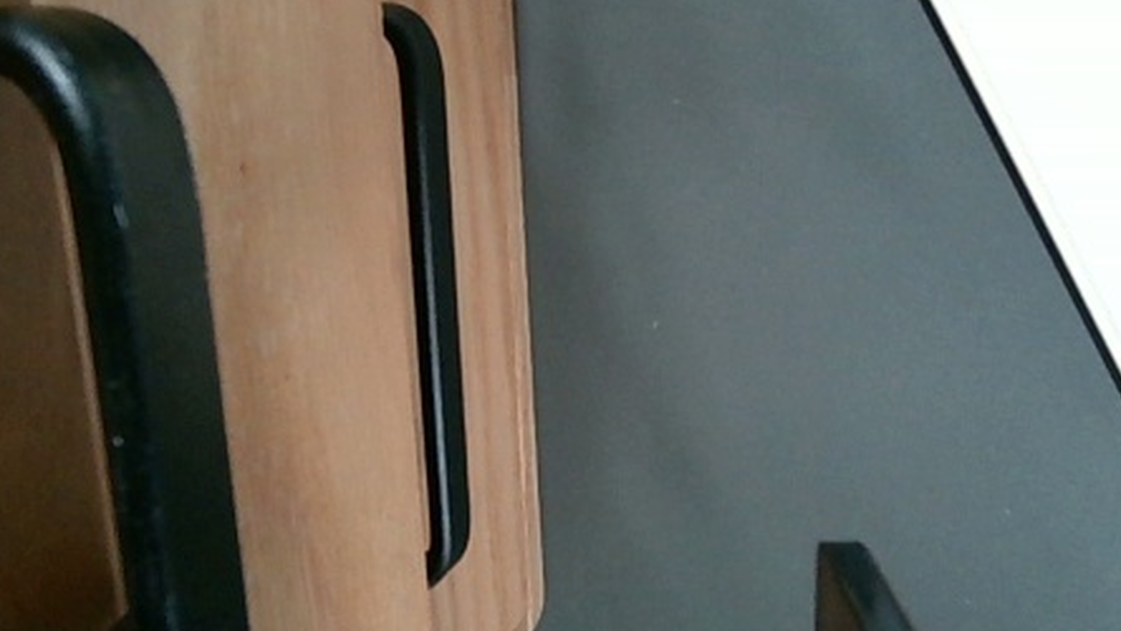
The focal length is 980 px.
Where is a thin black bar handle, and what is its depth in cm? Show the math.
Position in the image: (412, 44)
Edge pixels: (411, 11), (454, 562)
Size in pixels = √((454 − 411)² + (562 − 11)²) = 553 px
Real size ≈ 15.7 cm
Distance from the camera = focal length × real size / size in pixels = 980 × 15.7 / 553 = 27.8 cm
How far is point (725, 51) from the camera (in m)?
0.358
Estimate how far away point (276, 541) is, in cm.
17.5
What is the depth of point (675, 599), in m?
0.413
